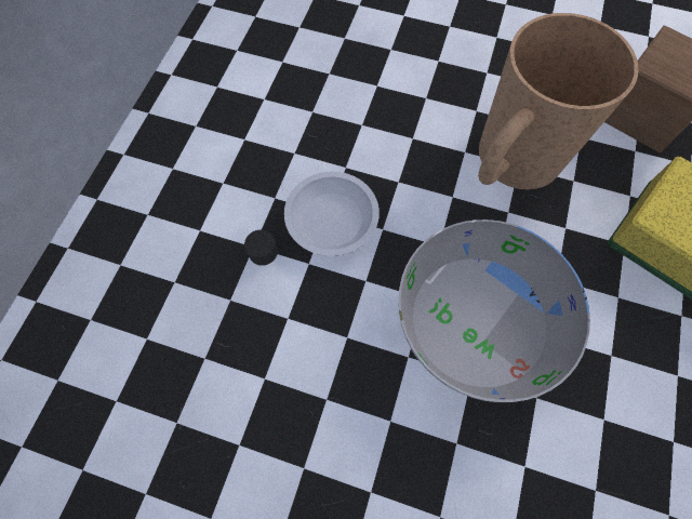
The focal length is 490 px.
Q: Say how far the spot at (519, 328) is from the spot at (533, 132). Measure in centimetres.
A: 12 cm
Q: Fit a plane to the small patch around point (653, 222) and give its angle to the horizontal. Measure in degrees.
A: 0 degrees
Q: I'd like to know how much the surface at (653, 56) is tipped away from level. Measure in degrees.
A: 0 degrees
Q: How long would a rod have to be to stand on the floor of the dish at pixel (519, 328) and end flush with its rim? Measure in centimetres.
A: 3 cm
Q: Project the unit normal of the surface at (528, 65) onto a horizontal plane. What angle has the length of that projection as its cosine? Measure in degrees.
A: 3 degrees
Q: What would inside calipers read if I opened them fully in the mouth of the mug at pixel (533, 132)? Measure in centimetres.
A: 7 cm
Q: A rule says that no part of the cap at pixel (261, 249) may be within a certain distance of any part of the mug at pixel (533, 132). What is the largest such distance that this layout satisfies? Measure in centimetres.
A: 14 cm
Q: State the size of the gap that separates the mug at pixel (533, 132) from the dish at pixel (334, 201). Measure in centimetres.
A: 7 cm
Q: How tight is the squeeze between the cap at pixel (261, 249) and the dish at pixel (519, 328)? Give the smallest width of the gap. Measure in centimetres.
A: 9 cm
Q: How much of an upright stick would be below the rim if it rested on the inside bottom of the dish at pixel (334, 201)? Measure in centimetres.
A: 1 cm
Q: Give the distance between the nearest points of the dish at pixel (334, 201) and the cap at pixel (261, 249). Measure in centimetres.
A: 1 cm
